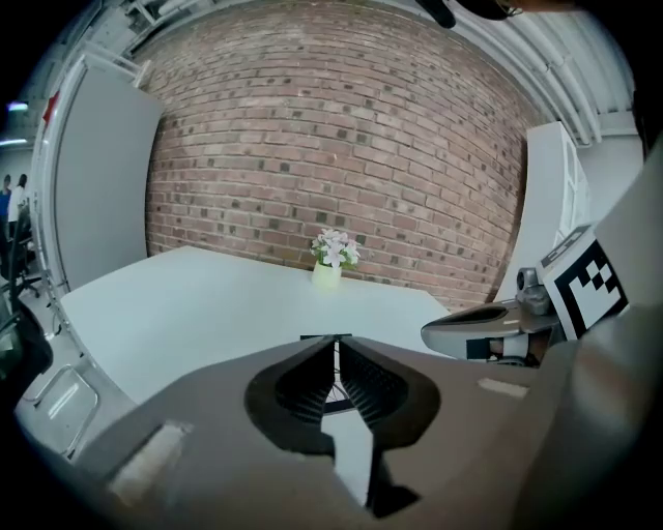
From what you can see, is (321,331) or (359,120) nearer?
(321,331)

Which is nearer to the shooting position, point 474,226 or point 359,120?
point 359,120

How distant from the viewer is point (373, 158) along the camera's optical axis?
0.542 m

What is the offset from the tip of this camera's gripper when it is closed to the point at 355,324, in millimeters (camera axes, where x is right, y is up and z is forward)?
(48, -103, 261)

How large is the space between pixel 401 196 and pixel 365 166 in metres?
0.191

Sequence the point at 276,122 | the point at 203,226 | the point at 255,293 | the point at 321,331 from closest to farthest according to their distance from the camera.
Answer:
the point at 321,331
the point at 255,293
the point at 276,122
the point at 203,226

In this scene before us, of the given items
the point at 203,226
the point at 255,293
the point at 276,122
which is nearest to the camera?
the point at 255,293

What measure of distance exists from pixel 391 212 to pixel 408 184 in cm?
14.3

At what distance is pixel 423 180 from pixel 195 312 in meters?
0.877

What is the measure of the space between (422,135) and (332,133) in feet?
1.267

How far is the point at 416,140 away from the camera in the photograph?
51.4 centimetres

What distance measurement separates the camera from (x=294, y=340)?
285 millimetres

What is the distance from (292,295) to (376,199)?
48.0cm

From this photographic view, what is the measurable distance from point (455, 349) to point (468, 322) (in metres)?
0.028

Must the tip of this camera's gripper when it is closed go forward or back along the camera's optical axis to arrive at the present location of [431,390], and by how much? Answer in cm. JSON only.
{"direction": "back", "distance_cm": 7.0}

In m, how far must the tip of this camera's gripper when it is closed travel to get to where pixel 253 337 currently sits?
0.241

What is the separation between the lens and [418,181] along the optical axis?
1.868 ft

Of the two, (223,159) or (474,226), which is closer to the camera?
(223,159)

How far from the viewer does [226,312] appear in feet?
0.999

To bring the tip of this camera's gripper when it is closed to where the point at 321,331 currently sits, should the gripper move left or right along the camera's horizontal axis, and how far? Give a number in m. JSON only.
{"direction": "left", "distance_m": 0.034}

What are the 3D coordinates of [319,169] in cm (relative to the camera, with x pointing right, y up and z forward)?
(-5.4, 35.8, 55.1)

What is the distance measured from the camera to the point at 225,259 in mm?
571

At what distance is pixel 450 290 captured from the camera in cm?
73.4

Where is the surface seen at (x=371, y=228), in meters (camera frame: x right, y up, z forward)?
(0.156, 0.139, 0.626)

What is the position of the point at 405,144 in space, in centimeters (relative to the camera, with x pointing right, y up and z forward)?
(29.6, 48.5, 52.1)

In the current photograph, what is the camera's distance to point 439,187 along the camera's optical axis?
0.576m

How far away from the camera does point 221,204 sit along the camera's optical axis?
57.1cm
